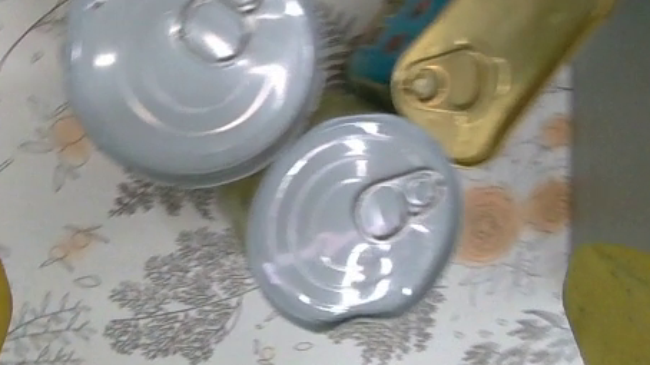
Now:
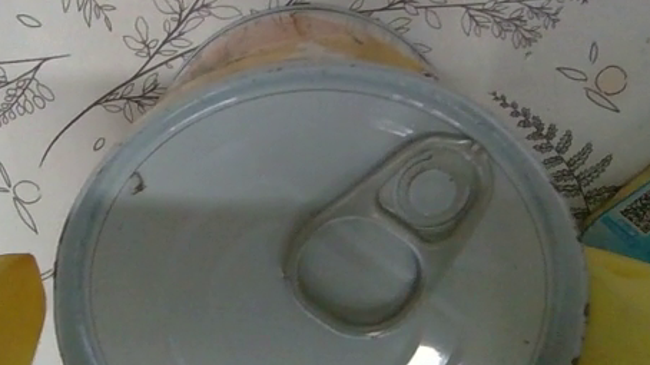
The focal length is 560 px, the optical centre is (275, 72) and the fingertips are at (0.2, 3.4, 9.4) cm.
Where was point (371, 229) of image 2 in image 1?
[217, 9]
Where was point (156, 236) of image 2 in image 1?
[112, 26]
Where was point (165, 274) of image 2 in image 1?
[120, 45]
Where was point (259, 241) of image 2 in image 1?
[165, 20]
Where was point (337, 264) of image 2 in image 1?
[204, 29]
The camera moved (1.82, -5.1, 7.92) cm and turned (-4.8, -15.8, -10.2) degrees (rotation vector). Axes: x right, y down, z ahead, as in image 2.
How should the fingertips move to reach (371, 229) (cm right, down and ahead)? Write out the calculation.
Match in image 1: (217, 9)
Lens distortion: small
Corrected for the turn = (217, 9) rotated by (4.8, 15.8, 10.2) degrees = (389, -36)
Disparity in y = -36 - 229 = -265 px
Pixels from centre = -36 - 72 = -108 px
Depth = (focal length × move down - pixels from centre × move ahead) / disparity = (560 × (-5.1) - (-108) × 7.92) / (-265) = (-2856 - (-855.36)) / (-265) = -2000.64 / (-265) = 7.5 cm
Right of the camera = (x - centre x) × depth / focal length = (371 - 275) × 7.5 / 560 = 1.3 cm
Down from the camera = (y - centre y) × depth / focal length = (229 - 72) × 7.5 / 560 = 2.1 cm
From the fingertips = (right, down, depth) - fingertips = (1.3, 2.1, 7.5) - (0.2, 3.4, 9.4) = (1.1, -1.3, -1.9) cm
Is that point where the fingertips would close? no
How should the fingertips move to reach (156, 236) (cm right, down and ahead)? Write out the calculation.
Match in image 1: (112, 26)
Lens distortion: small
Corrected for the turn = (112, 26) rotated by (4.8, 15.8, 10.2) degrees = (284, -33)
Disparity in y = -33 - 236 = -269 px
Pixels from centre = -33 - 72 = -105 px
Depth = (focal length × move down - pixels from centre × move ahead) / disparity = (560 × (-5.1) - (-105) × 7.92) / (-269) = (-2856 - (-831.6)) / (-269) = -2024.4 / (-269) = 7.5 cm
Right of the camera = (x - centre x) × depth / focal length = (156 - 275) × 7.5 / 560 = -1.6 cm
Down from the camera = (y - centre y) × depth / focal length = (236 - 72) × 7.5 / 560 = 2.2 cm
From the fingertips = (right, down, depth) - fingertips = (-1.6, 2.2, 7.5) - (0.2, 3.4, 9.4) = (-1.8, -1.2, -1.9) cm
Is that point where the fingertips would close? no
